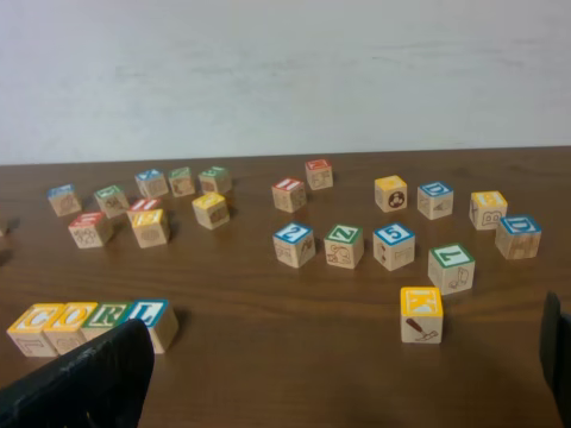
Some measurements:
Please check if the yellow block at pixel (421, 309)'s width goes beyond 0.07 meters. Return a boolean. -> False
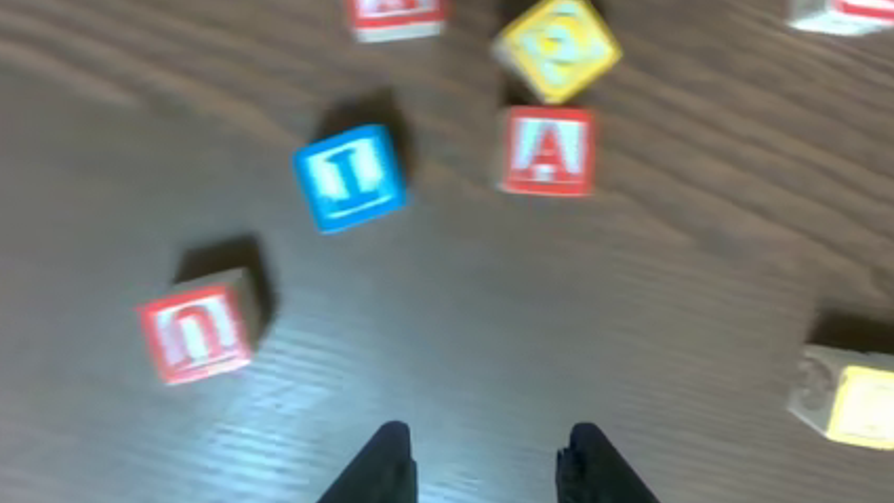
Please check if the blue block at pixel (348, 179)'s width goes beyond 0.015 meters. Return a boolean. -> True
